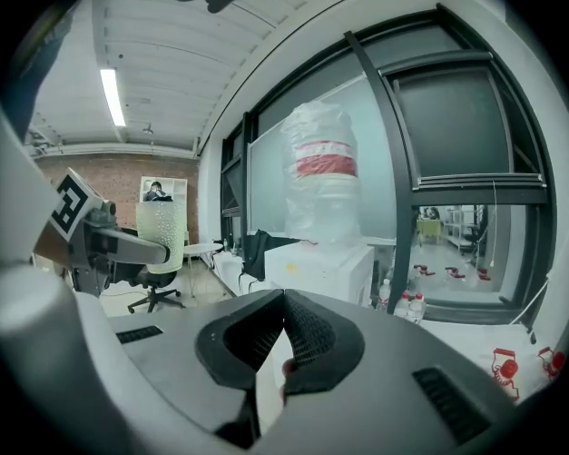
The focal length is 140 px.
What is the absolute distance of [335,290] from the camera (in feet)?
0.96

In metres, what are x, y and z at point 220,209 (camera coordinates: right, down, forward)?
(-1.208, -0.337, 2.420)

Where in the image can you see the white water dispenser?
[321,268]

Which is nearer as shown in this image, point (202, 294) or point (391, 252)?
point (391, 252)

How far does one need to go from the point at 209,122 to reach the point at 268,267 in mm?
2953

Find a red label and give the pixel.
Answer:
(321, 172)

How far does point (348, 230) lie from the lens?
38.1 centimetres

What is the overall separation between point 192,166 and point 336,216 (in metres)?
3.80

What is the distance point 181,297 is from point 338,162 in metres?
2.10

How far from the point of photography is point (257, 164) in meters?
1.61

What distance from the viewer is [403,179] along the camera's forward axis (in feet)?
1.78

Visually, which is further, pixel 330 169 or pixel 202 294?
pixel 202 294

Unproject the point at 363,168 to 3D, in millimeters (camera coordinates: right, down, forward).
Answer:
(497, -369, 752)

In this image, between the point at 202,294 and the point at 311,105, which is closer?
the point at 311,105

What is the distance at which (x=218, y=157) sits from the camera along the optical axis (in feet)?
7.59

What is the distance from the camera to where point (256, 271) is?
128.2cm

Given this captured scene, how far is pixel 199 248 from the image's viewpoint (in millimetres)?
1361

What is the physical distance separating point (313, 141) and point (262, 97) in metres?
1.85

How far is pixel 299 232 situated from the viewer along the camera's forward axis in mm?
383
